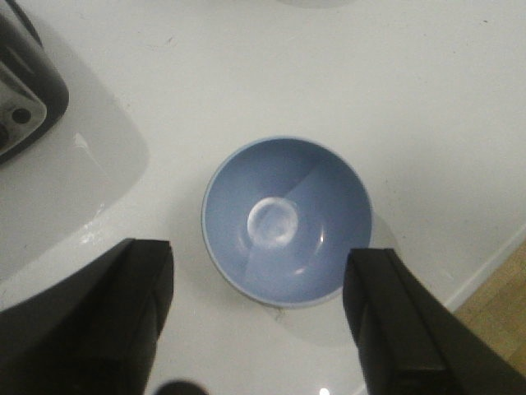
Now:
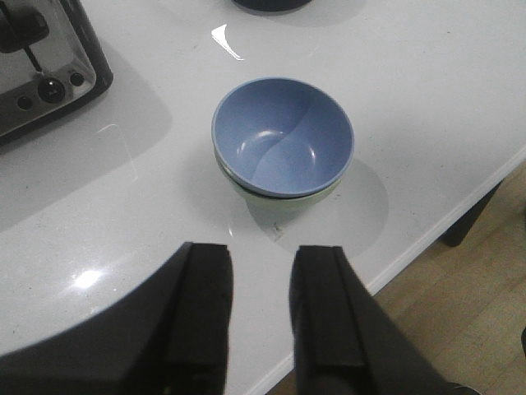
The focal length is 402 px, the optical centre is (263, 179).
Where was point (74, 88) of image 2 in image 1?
[19, 127]
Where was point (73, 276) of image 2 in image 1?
hidden
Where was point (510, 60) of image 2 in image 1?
out of view
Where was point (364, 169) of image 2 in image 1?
[378, 227]
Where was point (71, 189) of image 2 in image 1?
[33, 258]
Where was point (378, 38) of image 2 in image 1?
[398, 28]
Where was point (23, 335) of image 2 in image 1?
out of view
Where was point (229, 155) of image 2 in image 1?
[222, 231]
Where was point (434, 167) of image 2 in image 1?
[457, 223]
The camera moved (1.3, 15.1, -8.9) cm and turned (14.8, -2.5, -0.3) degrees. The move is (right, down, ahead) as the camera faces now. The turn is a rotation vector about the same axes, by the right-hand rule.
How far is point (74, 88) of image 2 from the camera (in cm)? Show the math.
Match in image 1: (19, 127)
Lens distortion: small
With the camera's turn undone = (19, 127) rotated by (-14.8, 2.5, 0.3) degrees = (42, 230)
Parallax in y = 230 - 88 = 142 px
Pixels from centre = 230 - 179 = 51 px
Depth = (focal length * move down - pixels from centre * move ahead) / parallax = (402 * 15.1 - 51 * (-8.9)) / 142 = (6070.2 - (-453.9)) / 142 = 6524.1 / 142 = 45.9 cm
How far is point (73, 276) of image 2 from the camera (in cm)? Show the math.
Match in image 1: hidden, so can't triangulate
Depth ≈ 37.7 cm
